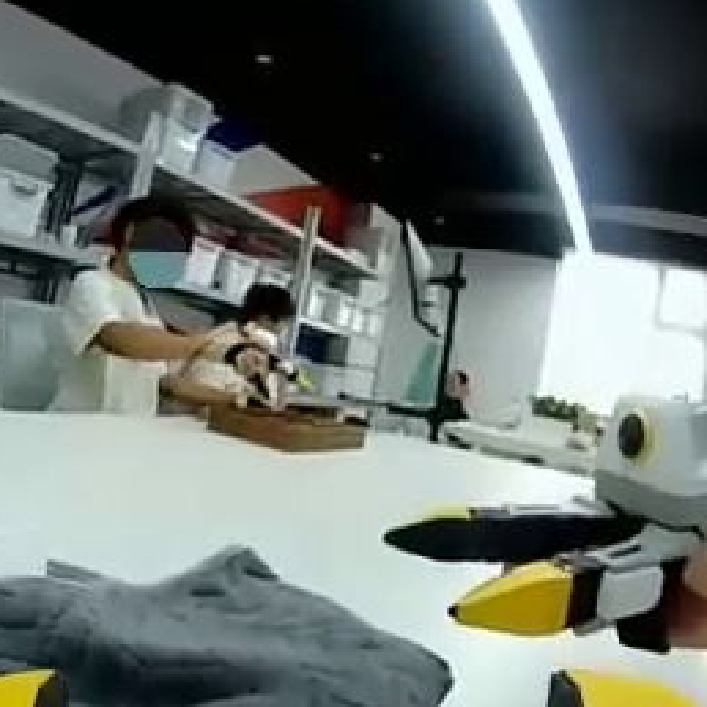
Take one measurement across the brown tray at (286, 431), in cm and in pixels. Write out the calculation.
Actual size: about 38.5 cm
Edges: (208, 426), (364, 435)
Size in the image = sqrt((364 - 208)^2 + (435 - 426)^2) = 156 px
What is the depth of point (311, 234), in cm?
369.3
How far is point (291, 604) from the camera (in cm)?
31.8
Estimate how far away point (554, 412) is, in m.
3.64
